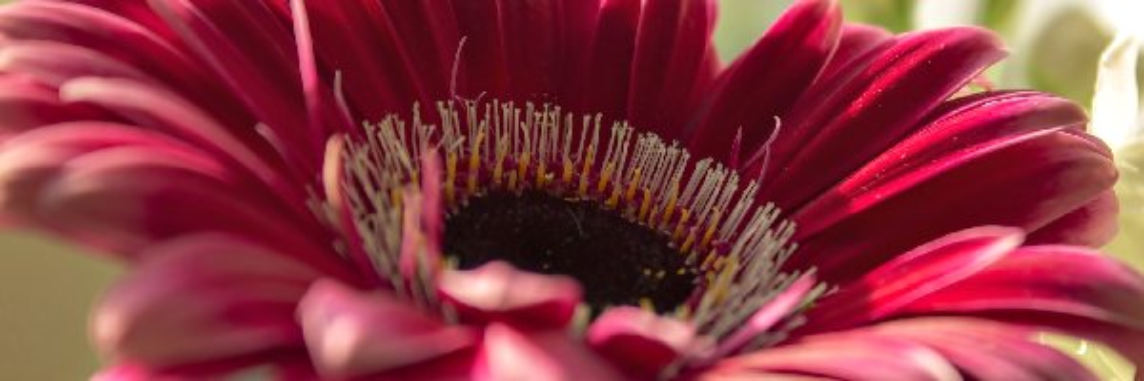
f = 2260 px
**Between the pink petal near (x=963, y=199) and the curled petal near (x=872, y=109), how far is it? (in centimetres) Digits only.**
0.9

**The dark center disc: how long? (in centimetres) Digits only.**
1.5

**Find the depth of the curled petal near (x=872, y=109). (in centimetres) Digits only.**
13.9

